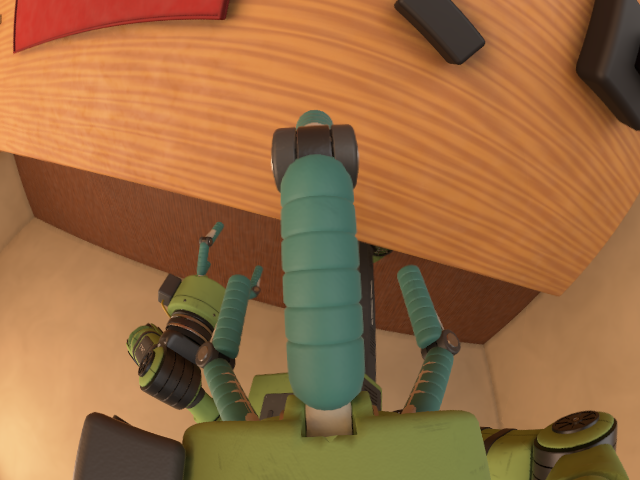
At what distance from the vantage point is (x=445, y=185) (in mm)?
429

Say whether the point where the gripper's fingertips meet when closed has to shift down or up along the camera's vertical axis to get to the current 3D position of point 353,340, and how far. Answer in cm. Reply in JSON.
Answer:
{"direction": "down", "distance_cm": 1.7}

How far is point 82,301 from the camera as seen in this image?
55.15 inches

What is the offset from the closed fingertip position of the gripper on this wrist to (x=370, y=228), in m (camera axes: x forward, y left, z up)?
(0.373, -0.096, 0.022)

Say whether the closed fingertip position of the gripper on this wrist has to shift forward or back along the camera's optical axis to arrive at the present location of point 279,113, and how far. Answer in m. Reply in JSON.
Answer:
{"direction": "forward", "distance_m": 0.253}

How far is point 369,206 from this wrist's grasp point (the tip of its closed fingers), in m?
0.360

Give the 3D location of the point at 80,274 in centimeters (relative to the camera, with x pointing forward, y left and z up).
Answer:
(154.3, 193.4, -27.9)

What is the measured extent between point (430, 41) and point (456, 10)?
2.47 inches

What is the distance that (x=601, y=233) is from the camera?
41.9cm

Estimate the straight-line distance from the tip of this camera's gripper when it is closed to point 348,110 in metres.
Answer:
0.313

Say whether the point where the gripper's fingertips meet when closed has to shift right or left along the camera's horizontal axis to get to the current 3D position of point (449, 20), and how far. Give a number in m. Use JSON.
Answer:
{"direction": "right", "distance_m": 0.161}

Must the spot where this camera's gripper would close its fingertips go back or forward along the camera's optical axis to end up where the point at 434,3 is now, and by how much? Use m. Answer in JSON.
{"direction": "forward", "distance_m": 0.084}

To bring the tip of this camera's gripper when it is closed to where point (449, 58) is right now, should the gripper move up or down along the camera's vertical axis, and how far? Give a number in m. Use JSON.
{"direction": "up", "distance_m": 0.242}

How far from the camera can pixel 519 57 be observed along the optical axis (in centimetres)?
26.4

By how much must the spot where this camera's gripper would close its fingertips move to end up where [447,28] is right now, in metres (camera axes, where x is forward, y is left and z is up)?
(0.102, -0.159, 0.265)

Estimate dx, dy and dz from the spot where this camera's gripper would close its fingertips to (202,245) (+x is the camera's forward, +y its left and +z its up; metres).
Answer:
(0.209, 0.161, -0.008)

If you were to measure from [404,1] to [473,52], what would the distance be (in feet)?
0.362

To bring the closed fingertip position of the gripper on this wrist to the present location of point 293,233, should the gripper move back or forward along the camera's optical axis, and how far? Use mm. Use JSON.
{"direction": "back", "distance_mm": 89}

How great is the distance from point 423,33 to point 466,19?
6.5cm

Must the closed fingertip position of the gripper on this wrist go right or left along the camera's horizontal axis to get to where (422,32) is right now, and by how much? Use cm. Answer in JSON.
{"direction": "right", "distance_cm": 13.7}
